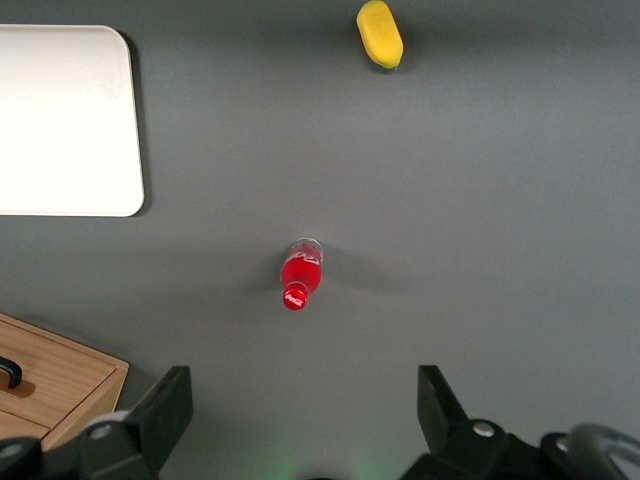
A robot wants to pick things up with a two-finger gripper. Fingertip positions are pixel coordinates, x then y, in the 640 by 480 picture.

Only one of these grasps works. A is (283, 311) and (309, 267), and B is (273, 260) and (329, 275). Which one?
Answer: A

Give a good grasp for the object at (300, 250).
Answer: [[277, 280], [318, 288]]

